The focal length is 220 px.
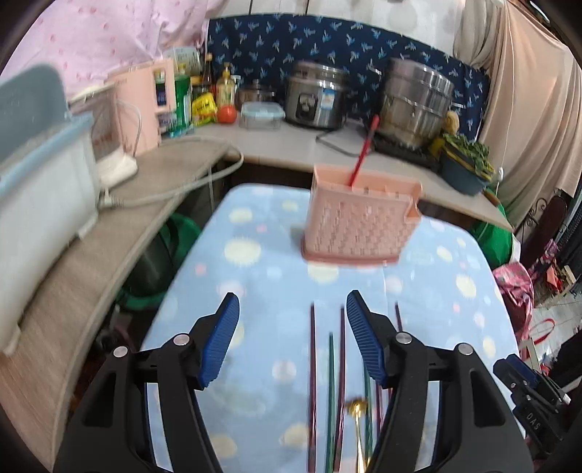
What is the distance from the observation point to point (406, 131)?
64.1 centimetres

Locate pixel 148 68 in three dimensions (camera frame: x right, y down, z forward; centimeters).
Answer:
(-35.2, -41.1, 34.7)

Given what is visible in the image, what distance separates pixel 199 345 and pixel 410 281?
0.380 meters

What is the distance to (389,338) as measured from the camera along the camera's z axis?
7.4 centimetres

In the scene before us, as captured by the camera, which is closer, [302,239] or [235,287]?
[235,287]

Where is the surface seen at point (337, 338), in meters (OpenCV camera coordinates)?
(0.062, 0.138, 0.277)

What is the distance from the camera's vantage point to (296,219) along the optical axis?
0.449 meters

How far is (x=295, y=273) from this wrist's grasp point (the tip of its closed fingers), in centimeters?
22.2

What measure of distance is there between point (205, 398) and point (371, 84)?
1221 millimetres

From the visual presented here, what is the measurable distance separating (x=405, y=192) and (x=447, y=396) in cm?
35.4

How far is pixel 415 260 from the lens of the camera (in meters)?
0.398

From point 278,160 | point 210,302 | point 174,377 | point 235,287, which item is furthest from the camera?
point 278,160

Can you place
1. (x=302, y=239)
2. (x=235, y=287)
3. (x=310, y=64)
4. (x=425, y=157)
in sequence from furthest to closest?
(x=425, y=157) > (x=310, y=64) > (x=302, y=239) > (x=235, y=287)

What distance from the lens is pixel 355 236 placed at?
1.090ft

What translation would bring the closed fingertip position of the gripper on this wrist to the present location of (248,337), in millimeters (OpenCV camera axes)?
(-55, 96, 136)

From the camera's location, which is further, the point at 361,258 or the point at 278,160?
the point at 278,160

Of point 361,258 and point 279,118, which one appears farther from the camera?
point 279,118

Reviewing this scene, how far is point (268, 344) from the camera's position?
26.2 centimetres

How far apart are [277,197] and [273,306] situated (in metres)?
0.270

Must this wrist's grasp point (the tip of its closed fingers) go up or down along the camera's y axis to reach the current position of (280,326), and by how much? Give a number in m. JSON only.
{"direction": "down", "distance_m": 0.086}

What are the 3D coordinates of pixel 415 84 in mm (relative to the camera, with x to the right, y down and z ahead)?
(402, -490, 519)

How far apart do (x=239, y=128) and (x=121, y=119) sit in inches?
16.46

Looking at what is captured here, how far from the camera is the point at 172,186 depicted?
375 mm

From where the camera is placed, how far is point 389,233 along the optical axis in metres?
0.329

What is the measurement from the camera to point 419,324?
0.295m

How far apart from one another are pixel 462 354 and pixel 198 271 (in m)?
0.345

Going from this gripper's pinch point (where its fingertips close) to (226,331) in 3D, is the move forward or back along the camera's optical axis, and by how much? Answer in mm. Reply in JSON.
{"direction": "back", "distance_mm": 38}
